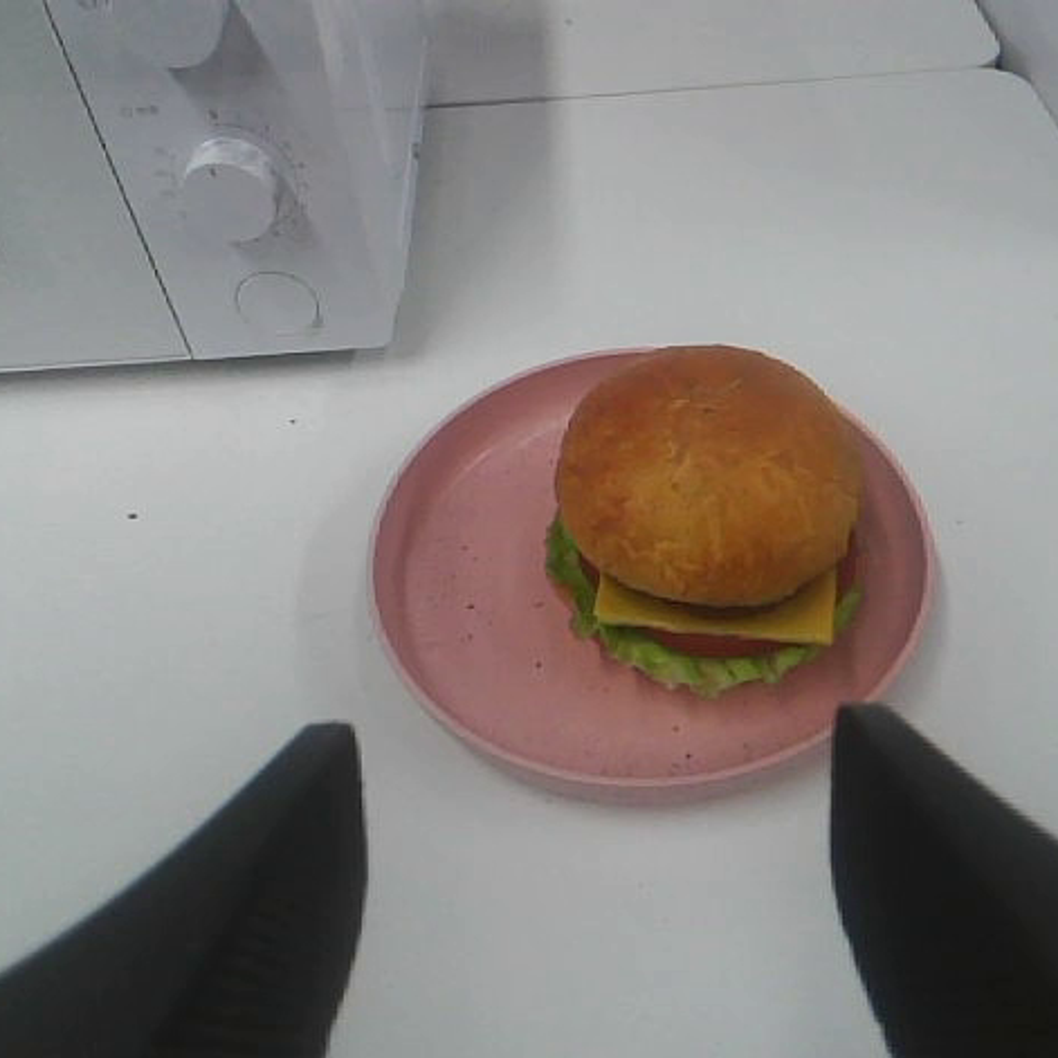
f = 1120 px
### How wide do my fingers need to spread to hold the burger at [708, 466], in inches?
3.8 inches

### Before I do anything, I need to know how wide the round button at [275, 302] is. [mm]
35 millimeters

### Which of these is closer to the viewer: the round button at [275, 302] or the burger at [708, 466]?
the burger

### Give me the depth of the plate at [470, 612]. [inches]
16.8 inches

